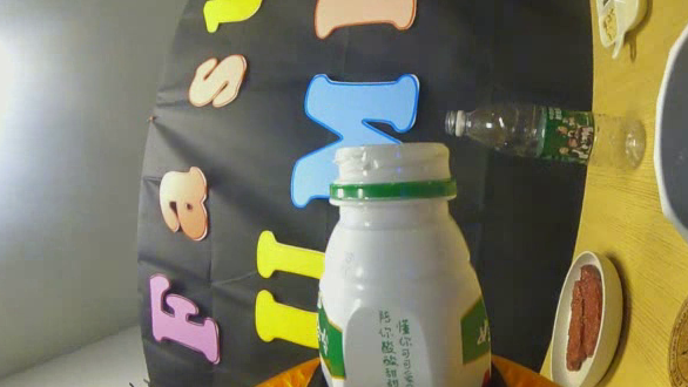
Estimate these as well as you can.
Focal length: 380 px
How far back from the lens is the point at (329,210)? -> About 897 millimeters
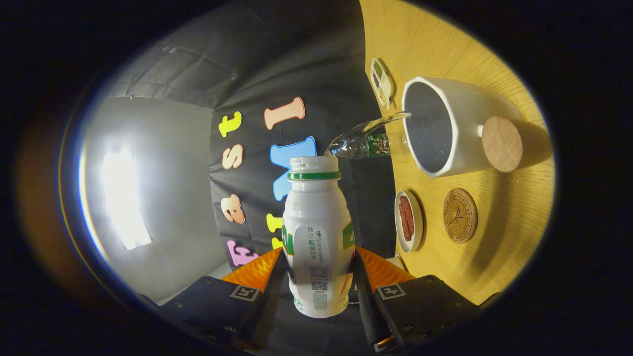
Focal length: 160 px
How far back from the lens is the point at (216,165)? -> About 1079 millimeters
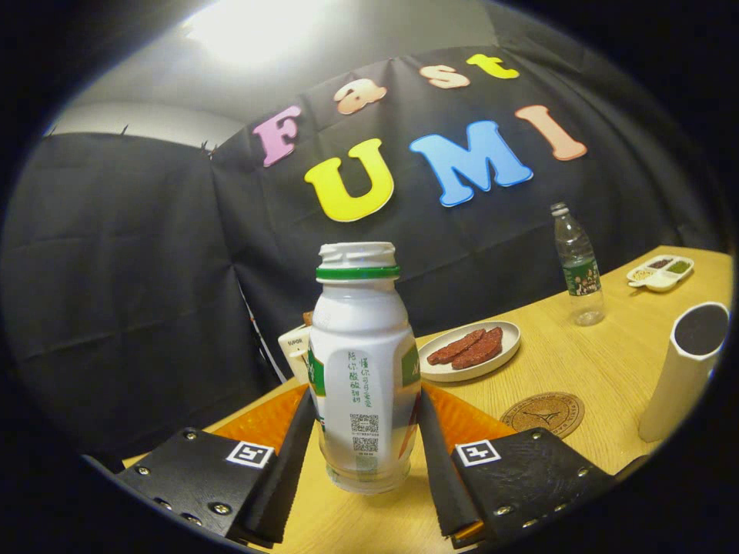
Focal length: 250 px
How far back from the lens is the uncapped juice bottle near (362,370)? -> About 95 millimeters
